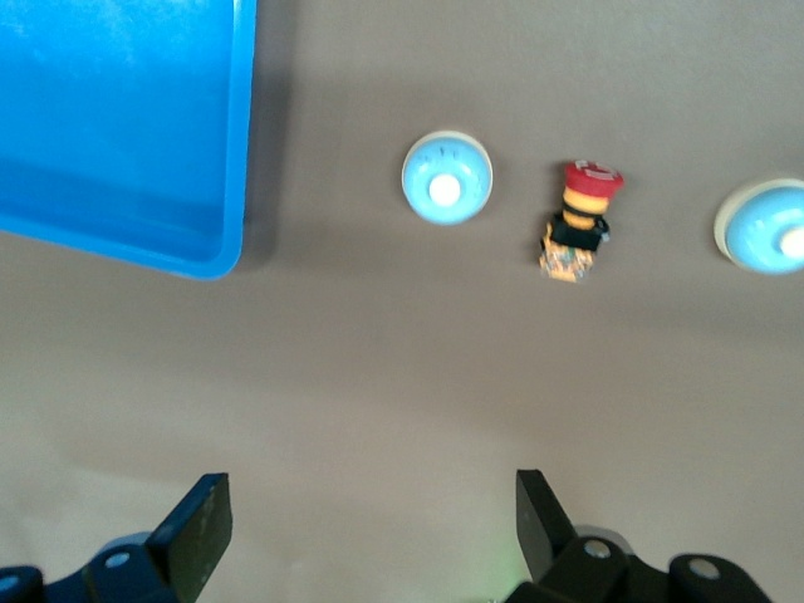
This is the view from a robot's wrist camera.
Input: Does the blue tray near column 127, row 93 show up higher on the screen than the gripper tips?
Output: Yes.
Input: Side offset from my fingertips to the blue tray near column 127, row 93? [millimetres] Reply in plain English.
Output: Measured left/right from the fingertips, the blue tray near column 127, row 93 sits 188mm to the left.
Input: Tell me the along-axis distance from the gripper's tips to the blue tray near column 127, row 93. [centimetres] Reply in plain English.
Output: For the fingertips to be even with the blue tray near column 127, row 93, the arm must advance 20.9cm.
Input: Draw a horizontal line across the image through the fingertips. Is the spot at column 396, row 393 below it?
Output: No.
